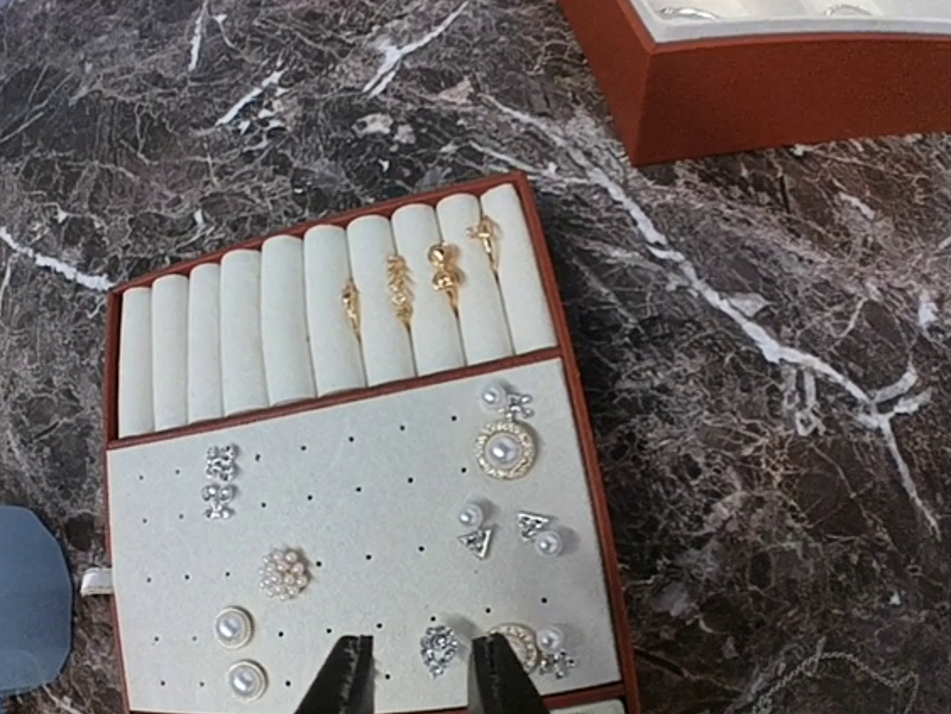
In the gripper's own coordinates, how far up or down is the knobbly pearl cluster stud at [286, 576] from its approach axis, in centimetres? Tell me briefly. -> Move the gripper 2.7 centimeters down.
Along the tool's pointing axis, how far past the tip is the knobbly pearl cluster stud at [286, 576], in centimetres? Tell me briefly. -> Approximately 4.6 centimeters.
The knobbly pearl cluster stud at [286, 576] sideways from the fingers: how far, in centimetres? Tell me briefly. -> My estimate is 3.6 centimeters to the left.
